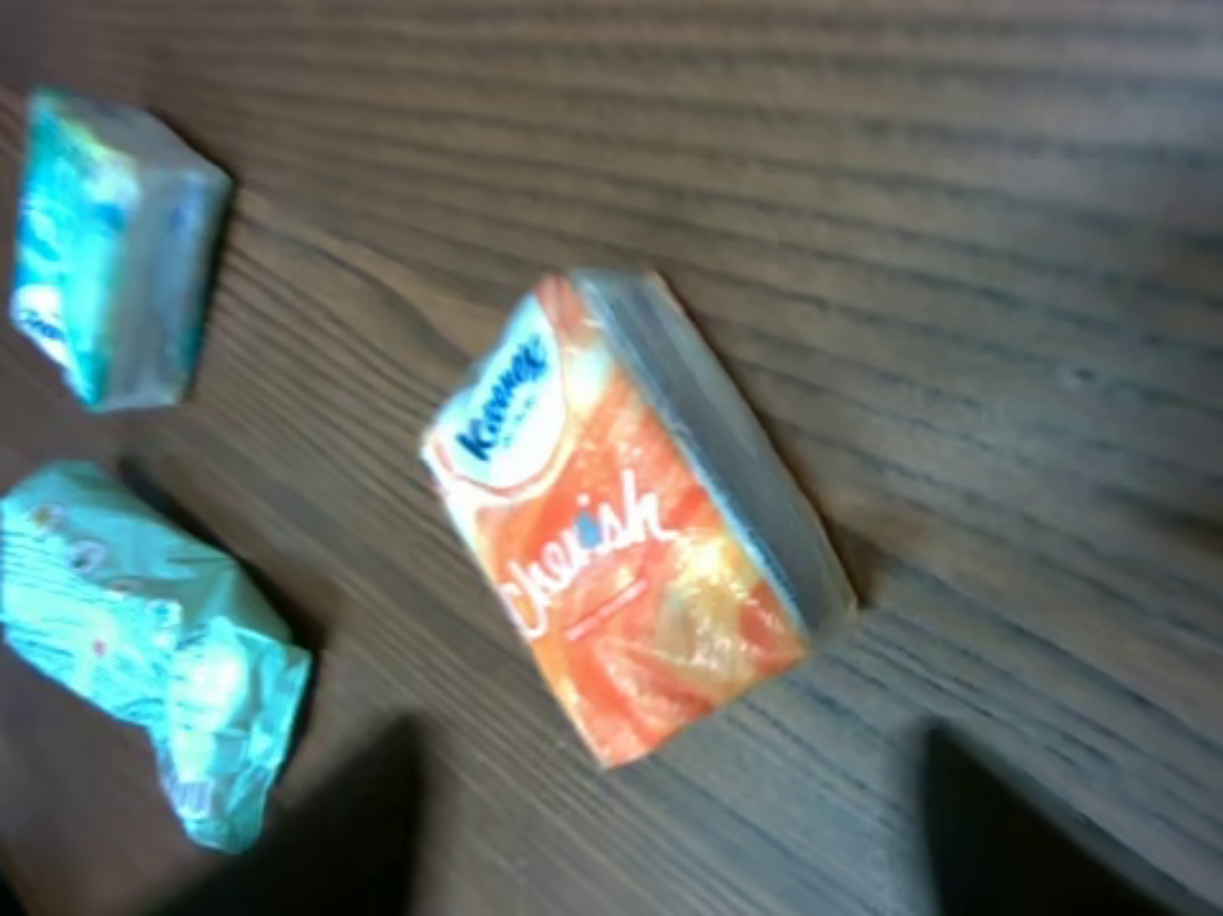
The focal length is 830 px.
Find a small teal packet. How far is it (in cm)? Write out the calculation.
Position in the image: (129, 610)
Edge pixels: (13, 491), (277, 766)
Span in the image = sqrt((277 - 13)^2 + (766 - 491)^2) = 381 px
Real span: about 11.5 cm
Distance = focal length * real span / span in the image = 830 * 11.5 / 381 = 25.1 cm
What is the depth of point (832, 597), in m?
0.14
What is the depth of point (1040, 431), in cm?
12.5
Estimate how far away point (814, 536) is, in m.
0.14
